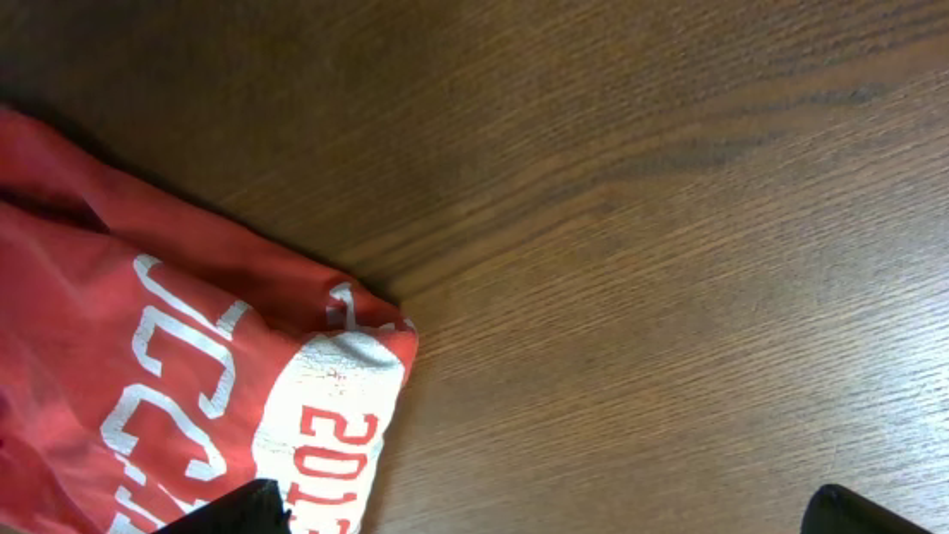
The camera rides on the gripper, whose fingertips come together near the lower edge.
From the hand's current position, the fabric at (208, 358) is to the left.
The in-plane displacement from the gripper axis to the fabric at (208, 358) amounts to 0.130 m to the left and 0.035 m down.
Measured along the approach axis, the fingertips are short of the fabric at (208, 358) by 0.112 m.
